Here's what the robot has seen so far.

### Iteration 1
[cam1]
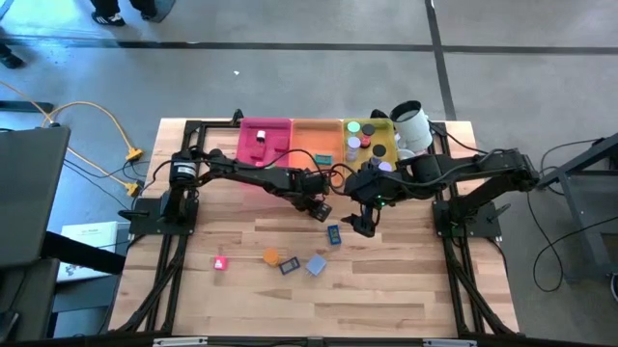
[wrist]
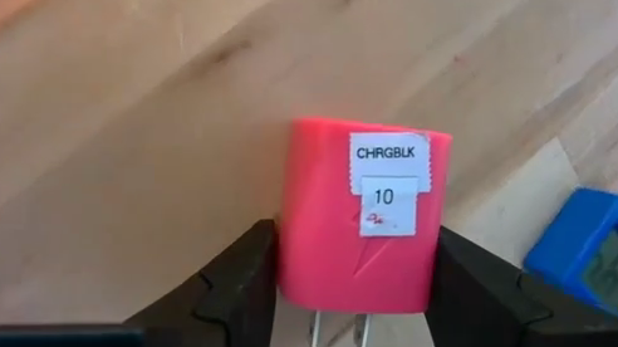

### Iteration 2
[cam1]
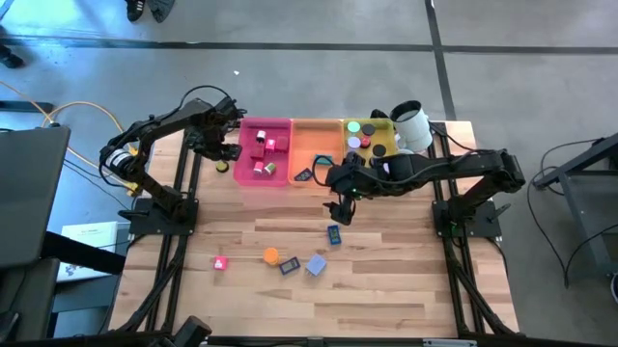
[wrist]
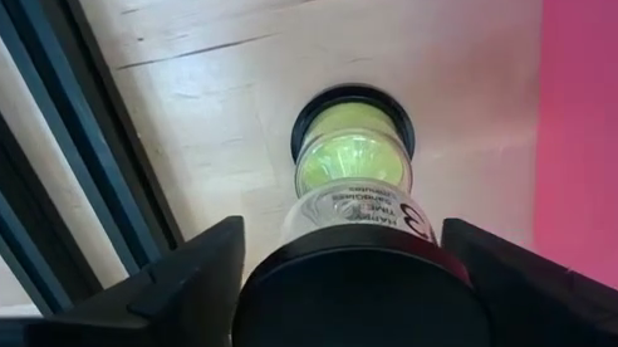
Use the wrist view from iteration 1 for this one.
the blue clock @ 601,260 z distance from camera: 124 mm
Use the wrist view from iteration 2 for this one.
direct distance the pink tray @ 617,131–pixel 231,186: 148 mm
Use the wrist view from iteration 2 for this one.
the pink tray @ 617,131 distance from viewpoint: 146 mm
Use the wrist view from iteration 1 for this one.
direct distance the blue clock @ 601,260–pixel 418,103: 76 mm
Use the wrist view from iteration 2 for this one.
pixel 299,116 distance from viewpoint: 154 mm
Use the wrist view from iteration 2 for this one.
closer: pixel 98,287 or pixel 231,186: pixel 231,186
